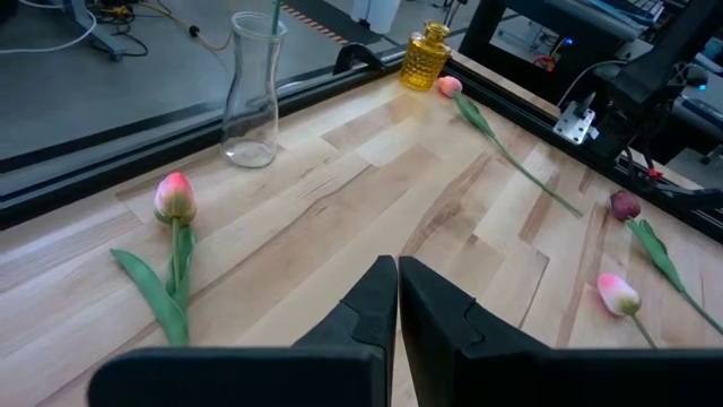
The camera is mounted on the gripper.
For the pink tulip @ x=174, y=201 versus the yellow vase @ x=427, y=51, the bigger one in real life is the yellow vase.
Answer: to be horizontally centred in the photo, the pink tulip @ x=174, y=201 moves right.
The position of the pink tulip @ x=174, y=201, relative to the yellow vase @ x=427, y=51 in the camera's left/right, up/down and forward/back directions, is 26 centimetres left, 25 centimetres down and 29 centimetres back.
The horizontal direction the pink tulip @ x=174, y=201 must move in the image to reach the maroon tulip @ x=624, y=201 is right.
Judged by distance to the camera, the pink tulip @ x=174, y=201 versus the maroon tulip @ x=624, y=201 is closer.
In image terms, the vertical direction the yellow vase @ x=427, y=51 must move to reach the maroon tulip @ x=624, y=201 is down.
